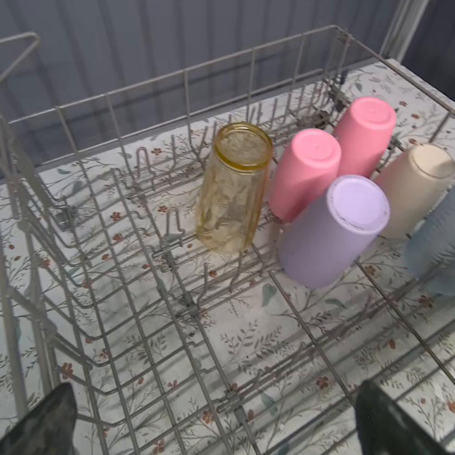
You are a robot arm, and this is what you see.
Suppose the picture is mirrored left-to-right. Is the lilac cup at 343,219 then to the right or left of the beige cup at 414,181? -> right
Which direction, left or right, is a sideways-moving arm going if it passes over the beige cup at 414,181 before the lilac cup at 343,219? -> left
